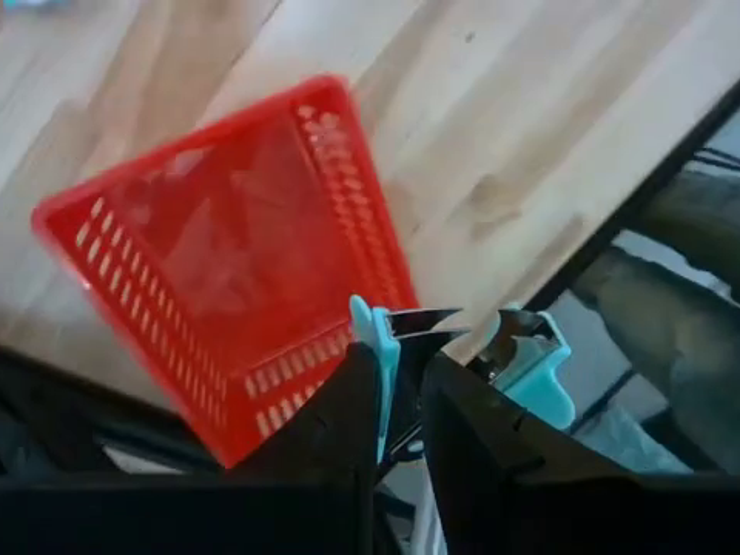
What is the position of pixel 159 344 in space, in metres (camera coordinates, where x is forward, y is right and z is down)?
(0.208, -0.089, 0.029)

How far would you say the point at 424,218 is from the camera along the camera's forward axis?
0.930 feet

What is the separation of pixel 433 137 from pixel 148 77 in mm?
138

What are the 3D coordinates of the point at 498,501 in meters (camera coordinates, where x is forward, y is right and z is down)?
(0.061, 0.016, 0.027)

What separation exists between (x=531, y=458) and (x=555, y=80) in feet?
0.86

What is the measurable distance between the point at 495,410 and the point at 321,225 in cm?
19.0

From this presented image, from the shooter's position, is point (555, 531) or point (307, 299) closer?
point (555, 531)

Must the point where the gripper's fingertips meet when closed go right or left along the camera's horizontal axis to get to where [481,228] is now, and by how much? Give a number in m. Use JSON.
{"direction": "right", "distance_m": 0.061}

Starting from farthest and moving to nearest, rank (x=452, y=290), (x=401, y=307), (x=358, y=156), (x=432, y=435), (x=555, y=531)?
(x=452, y=290) > (x=401, y=307) > (x=358, y=156) > (x=432, y=435) > (x=555, y=531)

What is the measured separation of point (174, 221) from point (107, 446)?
12.3 centimetres

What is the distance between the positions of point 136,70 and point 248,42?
47 mm

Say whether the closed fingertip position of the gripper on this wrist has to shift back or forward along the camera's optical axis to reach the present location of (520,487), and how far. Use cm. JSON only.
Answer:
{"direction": "back", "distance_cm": 5.4}

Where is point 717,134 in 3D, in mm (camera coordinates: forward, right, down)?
(345, 235, -97)

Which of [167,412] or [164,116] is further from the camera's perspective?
[167,412]

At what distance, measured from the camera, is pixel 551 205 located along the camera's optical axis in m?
0.32

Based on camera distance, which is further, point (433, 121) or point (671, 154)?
point (671, 154)

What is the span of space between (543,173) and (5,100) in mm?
269

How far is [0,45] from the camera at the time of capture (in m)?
0.18

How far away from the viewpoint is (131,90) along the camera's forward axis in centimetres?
19.9

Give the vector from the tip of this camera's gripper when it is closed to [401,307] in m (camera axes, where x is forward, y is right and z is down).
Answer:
(0.122, 0.008, -0.007)

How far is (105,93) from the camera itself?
7.70 inches

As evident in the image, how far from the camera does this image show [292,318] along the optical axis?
0.27 m

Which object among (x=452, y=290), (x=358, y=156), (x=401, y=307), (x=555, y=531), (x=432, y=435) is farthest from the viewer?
(x=452, y=290)

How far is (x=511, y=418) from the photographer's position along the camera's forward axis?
2.88 inches

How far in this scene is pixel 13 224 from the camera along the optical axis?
20.4cm

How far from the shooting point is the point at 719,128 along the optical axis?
1.122ft

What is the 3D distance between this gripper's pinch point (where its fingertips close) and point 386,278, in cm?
12.8
